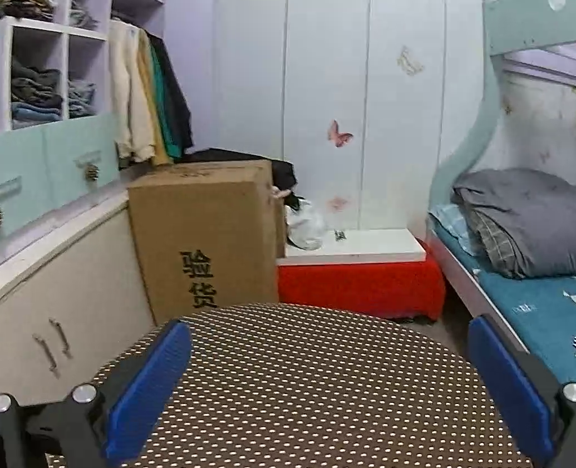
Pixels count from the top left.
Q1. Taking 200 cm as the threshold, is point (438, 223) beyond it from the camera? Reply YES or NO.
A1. NO.

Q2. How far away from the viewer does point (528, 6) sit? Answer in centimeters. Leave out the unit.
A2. 91.6

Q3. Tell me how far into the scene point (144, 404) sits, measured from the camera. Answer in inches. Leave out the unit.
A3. 3.2

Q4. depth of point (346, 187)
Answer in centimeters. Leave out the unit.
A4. 171.5

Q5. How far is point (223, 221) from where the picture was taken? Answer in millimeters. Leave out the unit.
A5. 1042

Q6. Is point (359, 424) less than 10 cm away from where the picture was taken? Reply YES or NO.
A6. NO.

